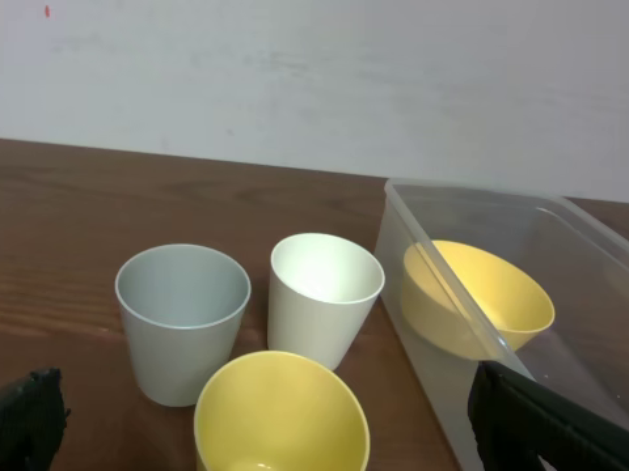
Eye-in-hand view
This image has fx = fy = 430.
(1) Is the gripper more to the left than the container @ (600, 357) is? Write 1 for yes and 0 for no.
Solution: 1
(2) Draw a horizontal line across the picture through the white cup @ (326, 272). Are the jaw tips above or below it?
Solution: Below
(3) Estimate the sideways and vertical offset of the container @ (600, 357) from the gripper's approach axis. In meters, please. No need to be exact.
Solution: 0.28 m right and 0.17 m down
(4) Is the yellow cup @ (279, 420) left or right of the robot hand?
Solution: Right
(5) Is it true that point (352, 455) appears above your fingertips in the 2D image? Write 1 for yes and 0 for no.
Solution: 0
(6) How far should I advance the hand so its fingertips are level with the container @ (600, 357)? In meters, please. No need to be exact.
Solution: 0.20 m
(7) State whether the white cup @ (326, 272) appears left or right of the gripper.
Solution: Right
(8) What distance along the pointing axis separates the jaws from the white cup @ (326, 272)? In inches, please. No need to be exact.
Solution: 8 in
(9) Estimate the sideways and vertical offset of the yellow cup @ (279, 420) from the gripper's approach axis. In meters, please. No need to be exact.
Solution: 0.01 m right and 0.12 m down
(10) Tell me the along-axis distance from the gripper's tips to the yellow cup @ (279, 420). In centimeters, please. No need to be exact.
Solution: 9 cm
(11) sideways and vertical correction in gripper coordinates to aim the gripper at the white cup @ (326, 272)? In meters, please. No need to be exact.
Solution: 0.05 m right and 0.09 m down
